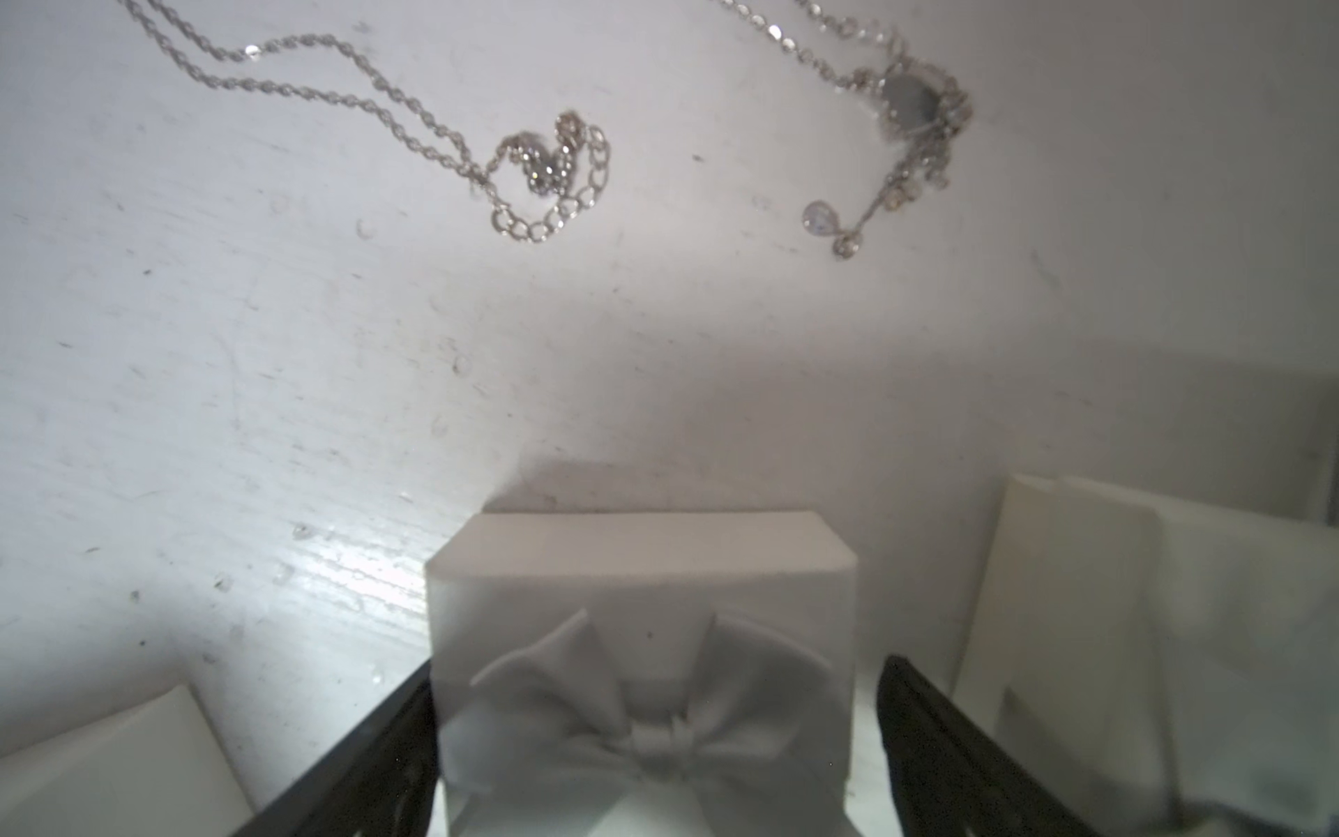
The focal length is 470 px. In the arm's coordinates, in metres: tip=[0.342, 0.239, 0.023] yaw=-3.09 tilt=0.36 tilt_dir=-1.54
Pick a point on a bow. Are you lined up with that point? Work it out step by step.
Bow: pixel (653, 725)
Where the gripper would land: (668, 681)
Gap right in the picture ~ -0.003 m
Gap up in the picture ~ 0.004 m
Picture right, in the arm's axes = (cos(yaw), sin(yaw)) = (cos(-3.09), sin(-3.09)) = (-0.999, -0.052)
Picture up, in the arm's axes = (-sin(yaw), cos(yaw)) = (0.052, -0.999)
Move = gap right * picture right + gap up * picture up = -0.003 * (-0.999, -0.052) + 0.004 * (0.052, -0.999) = (0.003, -0.004) m
Goal = tip + move = (0.342, 0.239) + (0.003, -0.004) = (0.345, 0.235) m
Length of the move = sqrt(0.003**2 + (-0.004)**2) = 0.005 m
Lined up (within 0.02 m)? 0.005 < 0.02, so yes
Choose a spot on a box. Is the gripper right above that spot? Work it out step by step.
Box: pixel (644, 623)
Where the gripper would land: (668, 681)
Gap right in the picture ~ -0.004 m
Gap up in the picture ~ 0.019 m
Picture right, in the arm's axes = (cos(yaw), sin(yaw)) = (cos(-3.09), sin(-3.09)) = (-0.999, -0.052)
Picture up, in the arm's axes = (-sin(yaw), cos(yaw)) = (0.052, -0.999)
Move = gap right * picture right + gap up * picture up = -0.004 * (-0.999, -0.052) + 0.019 * (0.052, -0.999) = (0.005, -0.019) m
Goal = tip + move = (0.342, 0.239) + (0.005, -0.019) = (0.347, 0.220) m
Length of the move = sqrt(0.005**2 + (-0.019)**2) = 0.01965 m
Lined up (within 0.02 m)? 0.01965 < 0.02, so yes
